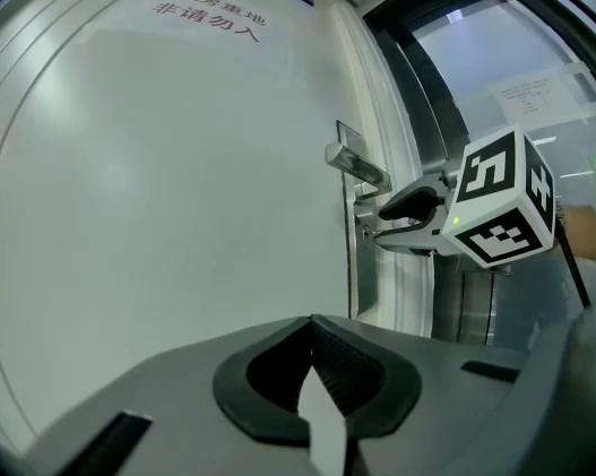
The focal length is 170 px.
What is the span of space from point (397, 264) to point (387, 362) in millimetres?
255

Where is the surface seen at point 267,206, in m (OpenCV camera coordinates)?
(-0.032, -0.034, 0.177)

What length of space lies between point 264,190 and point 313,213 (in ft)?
0.229

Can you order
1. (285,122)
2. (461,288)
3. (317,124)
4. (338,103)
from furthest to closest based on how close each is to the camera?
(461,288), (338,103), (317,124), (285,122)

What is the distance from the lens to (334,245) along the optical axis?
228mm

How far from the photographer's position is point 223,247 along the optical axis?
14.9cm

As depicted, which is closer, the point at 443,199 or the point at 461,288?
the point at 443,199

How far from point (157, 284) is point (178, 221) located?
5.4cm

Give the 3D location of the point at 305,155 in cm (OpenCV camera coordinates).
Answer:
(1.0, -11.0, 21.3)

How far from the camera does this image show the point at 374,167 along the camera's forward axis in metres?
0.179

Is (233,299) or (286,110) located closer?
(233,299)

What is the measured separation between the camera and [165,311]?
0.377 feet

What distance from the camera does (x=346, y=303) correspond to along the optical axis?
23.3 cm

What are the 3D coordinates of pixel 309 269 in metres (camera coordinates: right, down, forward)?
(0.013, 0.038, 0.201)

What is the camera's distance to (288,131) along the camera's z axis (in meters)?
0.199

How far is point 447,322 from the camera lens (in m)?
0.400

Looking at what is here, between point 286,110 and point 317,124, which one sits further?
point 317,124

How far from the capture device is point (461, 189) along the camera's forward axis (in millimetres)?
97

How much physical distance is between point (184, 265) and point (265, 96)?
21.9 centimetres

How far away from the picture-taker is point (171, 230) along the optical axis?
124 millimetres

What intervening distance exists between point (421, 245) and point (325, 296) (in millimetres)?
129

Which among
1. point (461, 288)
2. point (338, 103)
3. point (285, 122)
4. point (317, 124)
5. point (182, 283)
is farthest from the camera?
point (461, 288)

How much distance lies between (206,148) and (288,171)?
0.094m
